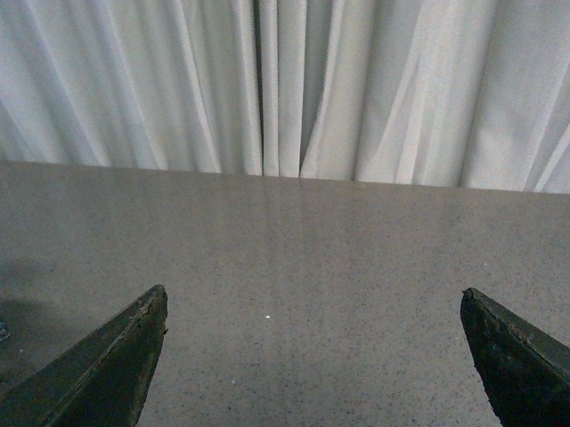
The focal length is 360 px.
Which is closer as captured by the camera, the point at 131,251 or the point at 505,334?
the point at 505,334

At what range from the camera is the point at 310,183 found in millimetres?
660

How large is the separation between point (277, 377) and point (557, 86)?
0.518 m

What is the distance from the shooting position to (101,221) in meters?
0.570

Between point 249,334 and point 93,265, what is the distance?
25.3cm

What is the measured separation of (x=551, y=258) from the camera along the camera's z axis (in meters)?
0.453

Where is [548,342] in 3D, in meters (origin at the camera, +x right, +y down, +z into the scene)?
(0.056, 0.027, 0.075)

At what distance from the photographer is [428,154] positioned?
0.602m

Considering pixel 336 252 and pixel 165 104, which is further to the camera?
pixel 165 104

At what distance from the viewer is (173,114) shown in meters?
0.676

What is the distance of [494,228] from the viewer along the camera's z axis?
513 millimetres

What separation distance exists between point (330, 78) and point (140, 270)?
0.398m

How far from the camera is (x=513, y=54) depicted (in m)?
0.483

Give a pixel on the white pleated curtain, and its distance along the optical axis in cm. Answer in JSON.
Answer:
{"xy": [294, 80], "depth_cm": 55.8}

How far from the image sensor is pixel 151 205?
0.609m

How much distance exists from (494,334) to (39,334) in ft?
1.460

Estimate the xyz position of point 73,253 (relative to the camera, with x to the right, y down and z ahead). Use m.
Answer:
(-0.300, 0.051, 0.499)

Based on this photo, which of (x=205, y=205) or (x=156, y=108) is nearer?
(x=205, y=205)
